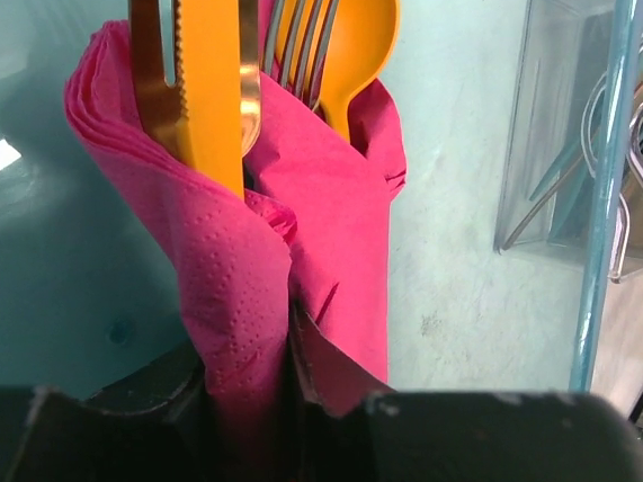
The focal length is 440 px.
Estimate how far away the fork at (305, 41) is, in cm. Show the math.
Actual span ~ 1.8 cm
Edges: (267, 33), (327, 46)
Apparent span = sqrt((327 - 267)**2 + (46 - 33)**2) = 61 px
Distance from the camera = focal length * actual span / apparent span = 440 * 1.8 / 61 = 13.0 cm
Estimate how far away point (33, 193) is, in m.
0.110
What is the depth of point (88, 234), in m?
0.121
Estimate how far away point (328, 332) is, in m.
0.141
